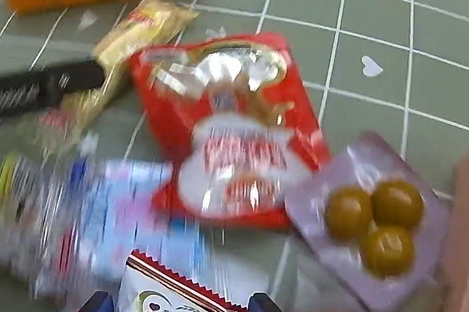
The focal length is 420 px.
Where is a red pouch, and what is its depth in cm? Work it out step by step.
Location: (231, 134)
Edge pixels: (161, 146), (317, 121)
Apparent span = √((317 - 161)² + (146 - 121)²) = 158 px
True span ≈ 8.7 cm
Depth = focal length · true span / apparent span = 420 · 8.7 / 158 = 23.1 cm
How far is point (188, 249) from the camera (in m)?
0.206
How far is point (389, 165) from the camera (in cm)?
20.5
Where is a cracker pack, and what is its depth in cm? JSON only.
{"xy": [145, 32], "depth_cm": 25.7}
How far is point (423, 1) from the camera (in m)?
0.246
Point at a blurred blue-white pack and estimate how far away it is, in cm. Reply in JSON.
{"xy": [105, 215], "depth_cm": 22.2}
